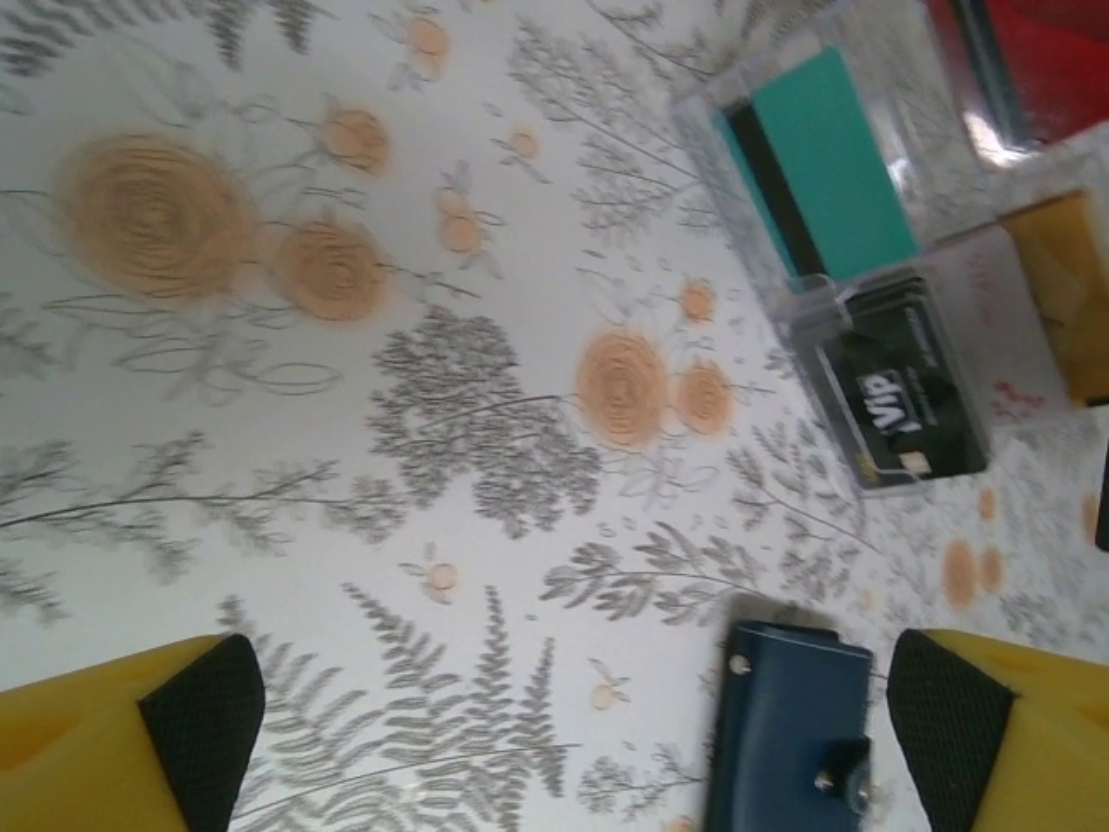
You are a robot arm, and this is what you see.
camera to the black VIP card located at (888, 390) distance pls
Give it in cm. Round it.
29 cm
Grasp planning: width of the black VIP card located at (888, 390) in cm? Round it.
5 cm
